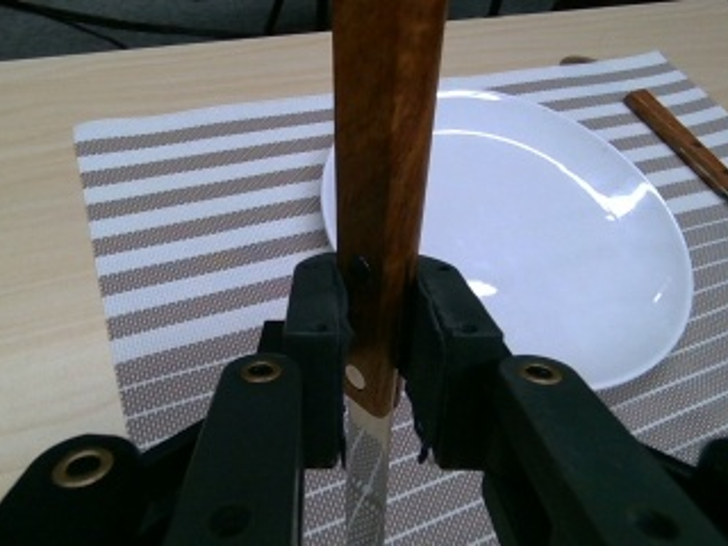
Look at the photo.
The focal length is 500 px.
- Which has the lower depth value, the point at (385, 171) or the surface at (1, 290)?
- The point at (385, 171).
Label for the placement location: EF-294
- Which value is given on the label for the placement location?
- The label gives the value EF-294.
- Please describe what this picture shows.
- A black robotic gripper holds a wooden-handled utensil with a metal lower part above a table set with a striped placemat and a white plate, with another wooden object to the right.
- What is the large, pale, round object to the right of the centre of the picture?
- It is a white plate.
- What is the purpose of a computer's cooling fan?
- It moves air through the computer to carry heat away from its components.
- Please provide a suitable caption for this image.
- A robotic gripper grasps a wooden-handled utensil at a table setting.
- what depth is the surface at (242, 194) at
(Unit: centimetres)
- 26.3 cm.
